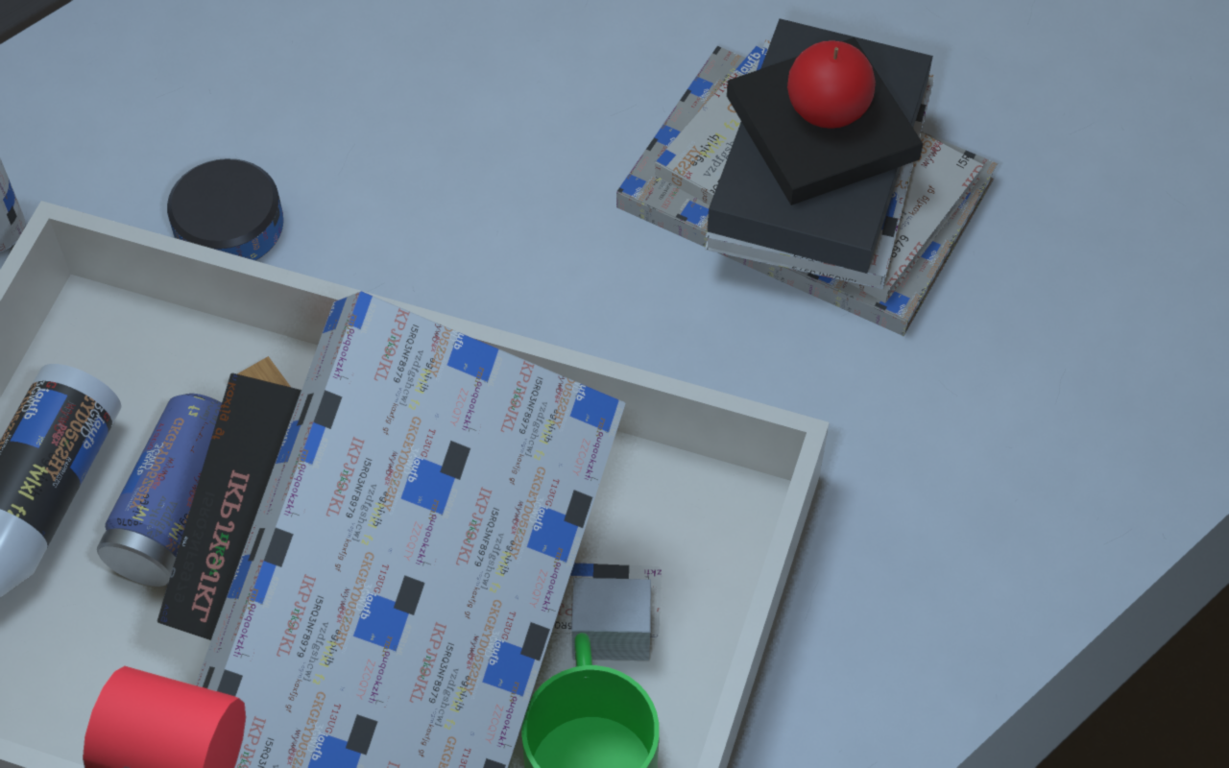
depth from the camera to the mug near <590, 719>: 1.38 metres
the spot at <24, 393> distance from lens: 1.51 metres
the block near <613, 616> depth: 1.37 metres
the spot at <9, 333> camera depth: 1.50 metres
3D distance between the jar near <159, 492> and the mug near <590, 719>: 0.33 metres
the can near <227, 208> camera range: 1.56 metres
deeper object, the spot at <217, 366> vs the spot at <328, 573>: the spot at <217, 366>
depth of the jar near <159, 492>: 1.40 metres
